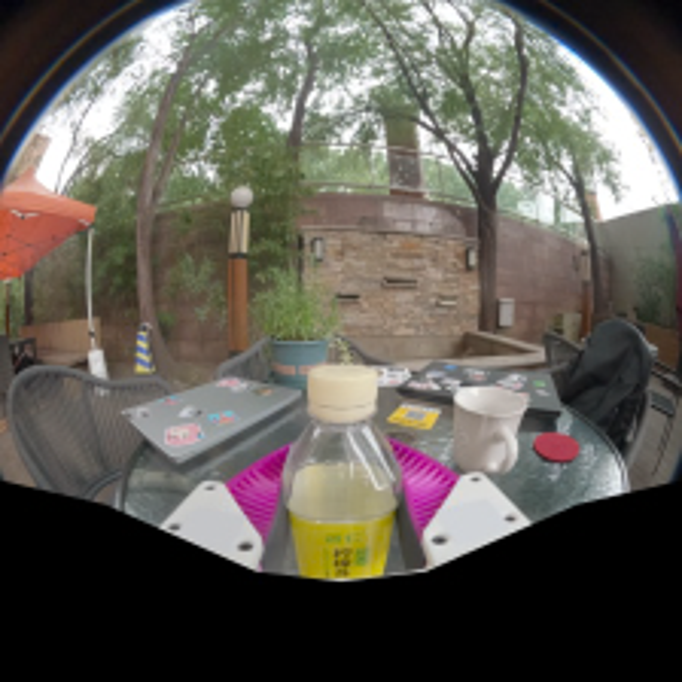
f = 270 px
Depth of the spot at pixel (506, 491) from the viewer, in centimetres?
The camera sees the spot at pixel (506, 491) at a depth of 23.0 centimetres.
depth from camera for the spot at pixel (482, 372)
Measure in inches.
The depth of the spot at pixel (482, 372) is 24.8 inches.
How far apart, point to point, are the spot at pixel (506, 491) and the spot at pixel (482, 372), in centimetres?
The vector from the spot at pixel (506, 491) to the spot at pixel (482, 372) has a length of 44.6 centimetres.
